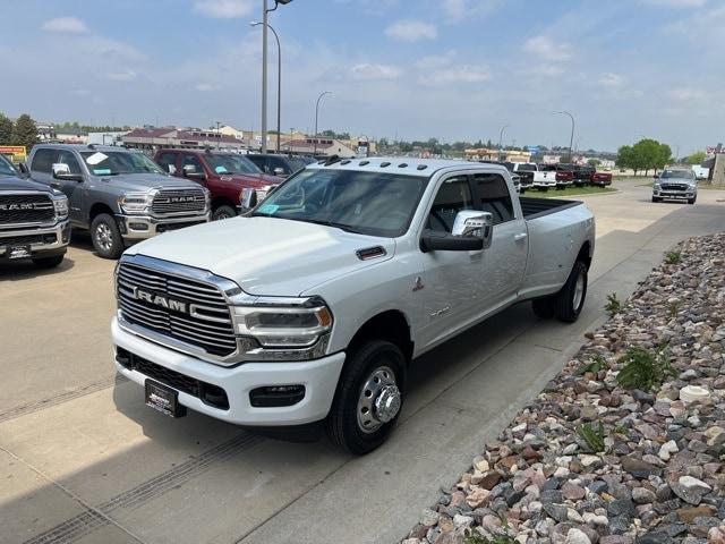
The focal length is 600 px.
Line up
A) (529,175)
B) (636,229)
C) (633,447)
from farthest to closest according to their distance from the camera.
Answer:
(529,175) → (636,229) → (633,447)

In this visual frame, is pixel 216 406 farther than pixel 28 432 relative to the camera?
No

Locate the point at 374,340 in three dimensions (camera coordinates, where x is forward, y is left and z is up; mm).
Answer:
(3684, -73, -423)

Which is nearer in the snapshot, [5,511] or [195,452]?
[5,511]

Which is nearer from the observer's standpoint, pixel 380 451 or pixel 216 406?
pixel 216 406

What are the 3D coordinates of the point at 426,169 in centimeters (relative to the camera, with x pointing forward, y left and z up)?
(466, -50, 80)

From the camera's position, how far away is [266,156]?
53.5 feet

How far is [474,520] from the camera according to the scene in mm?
3072

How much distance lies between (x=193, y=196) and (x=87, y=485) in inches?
302

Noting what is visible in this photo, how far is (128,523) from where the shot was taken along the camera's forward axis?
3100 millimetres

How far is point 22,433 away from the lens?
3.94 metres

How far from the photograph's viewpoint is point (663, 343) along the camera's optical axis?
5.34m

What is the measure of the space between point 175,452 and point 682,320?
16.1 feet

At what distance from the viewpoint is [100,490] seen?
3.37 m

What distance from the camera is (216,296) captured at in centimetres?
319

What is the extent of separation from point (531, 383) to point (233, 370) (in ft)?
9.68

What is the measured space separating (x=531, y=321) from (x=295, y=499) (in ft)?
14.7

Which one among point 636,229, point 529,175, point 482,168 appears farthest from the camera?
point 529,175

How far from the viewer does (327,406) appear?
338 cm

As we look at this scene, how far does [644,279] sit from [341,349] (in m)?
8.00

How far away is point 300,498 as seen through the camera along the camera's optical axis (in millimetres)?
3381

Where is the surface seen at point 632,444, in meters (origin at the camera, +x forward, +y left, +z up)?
(3.54, -1.60, -1.02)

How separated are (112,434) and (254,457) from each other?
100cm
